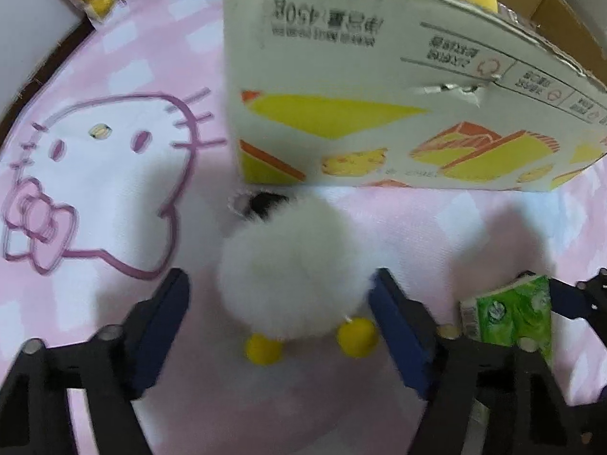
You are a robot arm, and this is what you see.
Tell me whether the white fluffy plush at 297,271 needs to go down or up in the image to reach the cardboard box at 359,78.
Up.
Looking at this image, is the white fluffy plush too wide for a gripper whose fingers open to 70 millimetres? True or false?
False.
